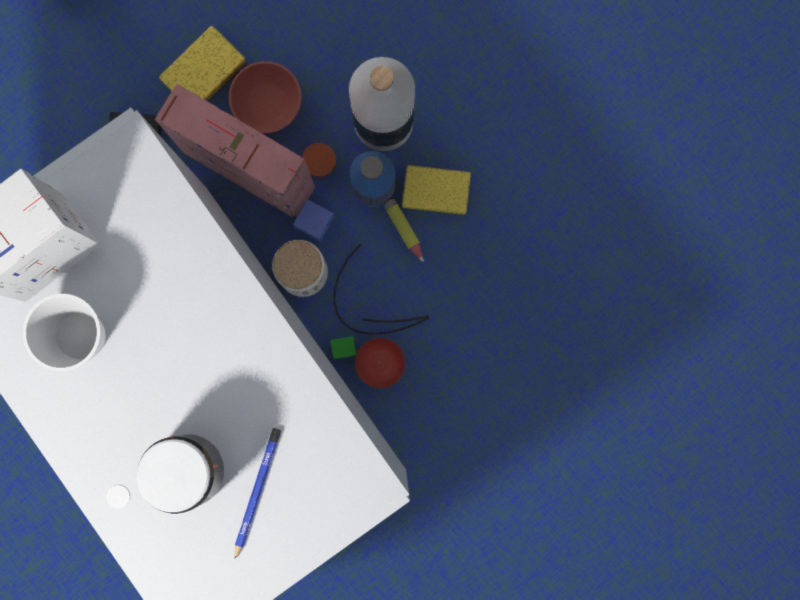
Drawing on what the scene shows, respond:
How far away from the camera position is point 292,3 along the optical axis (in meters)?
2.270

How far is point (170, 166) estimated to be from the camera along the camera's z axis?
1646 millimetres

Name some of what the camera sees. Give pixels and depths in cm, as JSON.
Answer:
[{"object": "jar", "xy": [300, 268], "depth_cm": 211.1}, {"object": "block", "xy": [343, 347], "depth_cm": 220.8}]

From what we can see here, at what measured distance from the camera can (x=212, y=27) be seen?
7.343ft

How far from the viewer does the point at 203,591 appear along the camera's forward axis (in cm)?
161.6

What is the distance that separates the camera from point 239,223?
7.377 feet

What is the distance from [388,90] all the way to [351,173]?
0.613ft

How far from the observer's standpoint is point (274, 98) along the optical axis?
2.257 m

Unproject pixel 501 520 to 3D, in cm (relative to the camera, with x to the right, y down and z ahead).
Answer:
(14.8, 32.1, 222.1)

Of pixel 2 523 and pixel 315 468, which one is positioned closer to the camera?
pixel 315 468

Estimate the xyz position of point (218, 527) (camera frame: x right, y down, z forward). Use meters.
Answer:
(-0.193, 0.242, 1.620)

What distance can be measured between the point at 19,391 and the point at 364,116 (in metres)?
0.632

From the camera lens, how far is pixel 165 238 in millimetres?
1641

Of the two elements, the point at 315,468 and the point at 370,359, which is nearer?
the point at 315,468

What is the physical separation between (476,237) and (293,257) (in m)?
0.295

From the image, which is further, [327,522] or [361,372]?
[361,372]

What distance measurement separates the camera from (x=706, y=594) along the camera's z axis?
2214mm

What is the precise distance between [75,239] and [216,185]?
2.376ft
